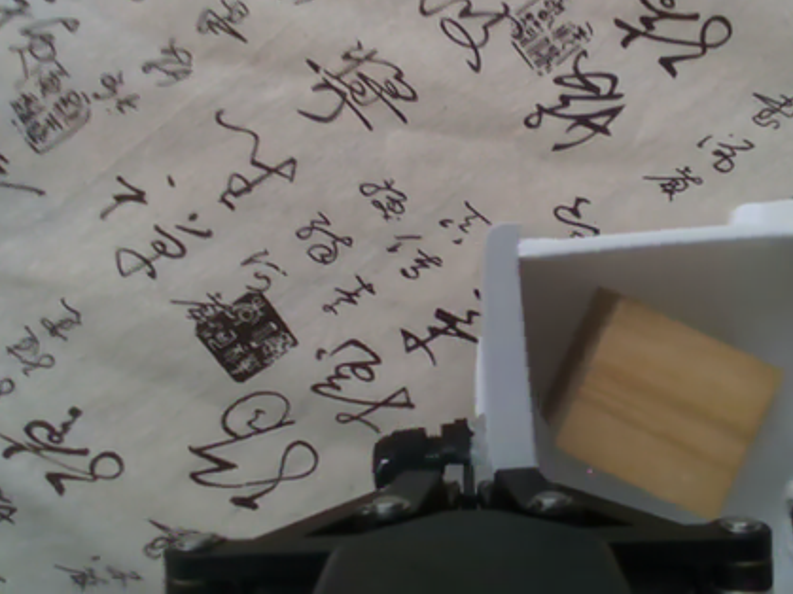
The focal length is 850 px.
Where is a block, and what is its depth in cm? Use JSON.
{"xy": [661, 394], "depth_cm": 29.2}
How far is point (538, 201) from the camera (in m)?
0.356
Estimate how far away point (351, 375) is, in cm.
35.1
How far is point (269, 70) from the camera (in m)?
0.350
